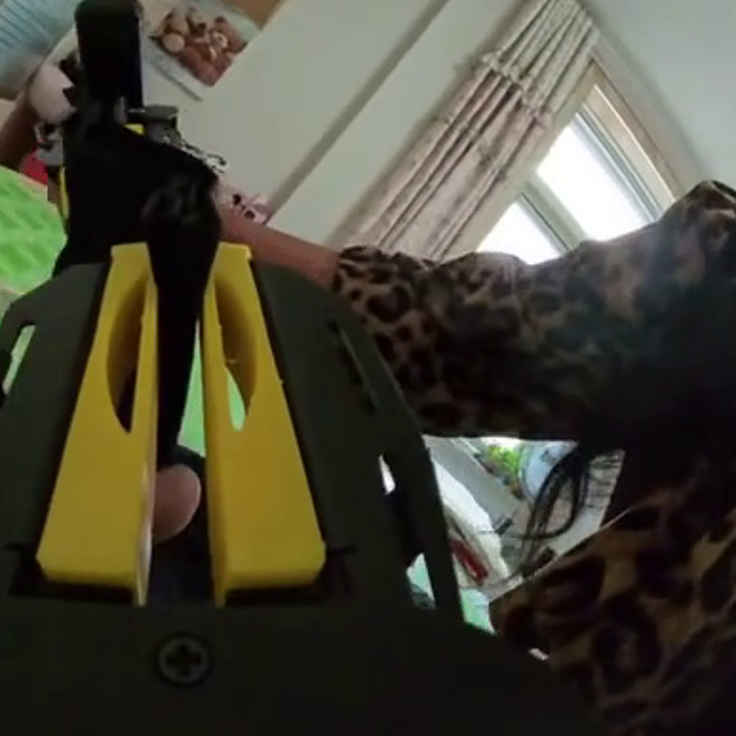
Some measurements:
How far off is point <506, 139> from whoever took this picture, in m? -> 2.706m
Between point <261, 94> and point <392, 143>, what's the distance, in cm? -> 72.9cm
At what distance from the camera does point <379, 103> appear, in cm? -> 258.1cm
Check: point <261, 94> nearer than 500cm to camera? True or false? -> True
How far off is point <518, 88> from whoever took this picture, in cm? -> 261.2cm
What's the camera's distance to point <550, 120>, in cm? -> 278.6cm
